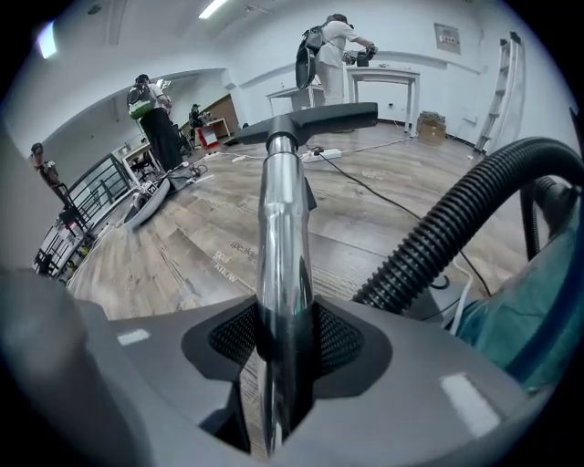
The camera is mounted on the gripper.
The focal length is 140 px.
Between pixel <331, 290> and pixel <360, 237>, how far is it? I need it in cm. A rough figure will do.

16 cm

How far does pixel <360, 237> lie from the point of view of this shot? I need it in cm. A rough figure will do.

33 cm

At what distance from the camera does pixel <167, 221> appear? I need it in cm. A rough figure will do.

61 cm

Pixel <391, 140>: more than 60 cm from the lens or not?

yes

